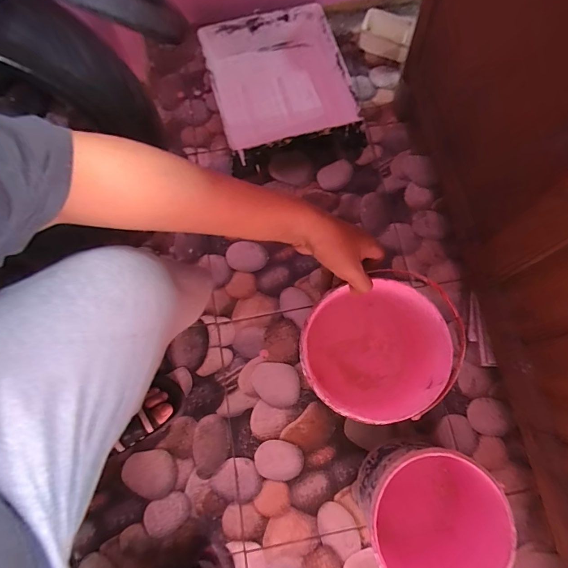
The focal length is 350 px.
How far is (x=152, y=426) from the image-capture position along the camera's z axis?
63.5cm

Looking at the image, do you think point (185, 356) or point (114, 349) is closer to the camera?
point (114, 349)

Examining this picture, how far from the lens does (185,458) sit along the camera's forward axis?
637 millimetres

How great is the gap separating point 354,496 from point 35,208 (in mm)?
604

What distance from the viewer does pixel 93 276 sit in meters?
0.340

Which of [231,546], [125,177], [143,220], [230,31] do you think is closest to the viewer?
[125,177]

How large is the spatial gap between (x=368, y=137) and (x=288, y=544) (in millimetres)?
817

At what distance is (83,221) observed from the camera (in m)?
0.344

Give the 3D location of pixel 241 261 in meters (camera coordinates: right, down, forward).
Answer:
(-0.085, -0.044, 0.742)

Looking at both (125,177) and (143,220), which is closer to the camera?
(125,177)

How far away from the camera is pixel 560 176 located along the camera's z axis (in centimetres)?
37.0

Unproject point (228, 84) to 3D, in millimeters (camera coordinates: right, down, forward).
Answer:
(-118, -441, 821)

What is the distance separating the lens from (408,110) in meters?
0.782

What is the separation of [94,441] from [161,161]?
284mm

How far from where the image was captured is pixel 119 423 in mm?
386

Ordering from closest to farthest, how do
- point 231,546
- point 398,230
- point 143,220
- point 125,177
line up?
point 125,177 → point 143,220 → point 231,546 → point 398,230

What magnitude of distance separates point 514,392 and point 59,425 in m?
0.603

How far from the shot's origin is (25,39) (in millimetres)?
402

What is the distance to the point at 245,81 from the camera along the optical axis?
0.824 m

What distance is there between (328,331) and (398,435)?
235 mm

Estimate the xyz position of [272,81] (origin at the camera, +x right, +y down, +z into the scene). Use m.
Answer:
(-0.022, -0.453, 0.822)

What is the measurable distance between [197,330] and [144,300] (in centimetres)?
37.3

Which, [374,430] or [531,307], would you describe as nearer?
[531,307]
